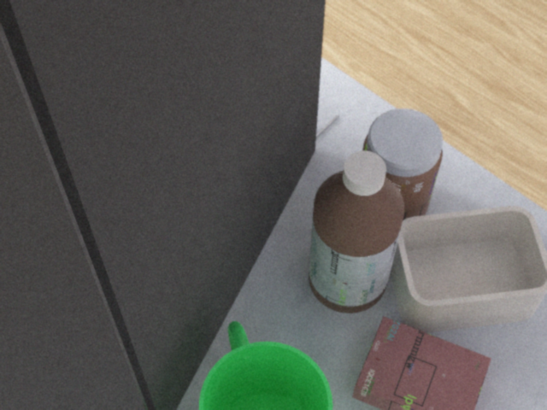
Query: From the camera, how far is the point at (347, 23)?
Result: about 201.2 cm
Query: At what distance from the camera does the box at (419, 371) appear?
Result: about 70.8 cm
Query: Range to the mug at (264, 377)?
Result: about 69.0 cm
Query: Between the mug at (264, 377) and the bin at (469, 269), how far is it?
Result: about 21.5 cm
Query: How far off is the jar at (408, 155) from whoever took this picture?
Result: about 72.3 cm
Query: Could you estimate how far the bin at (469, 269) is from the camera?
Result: about 78.1 cm
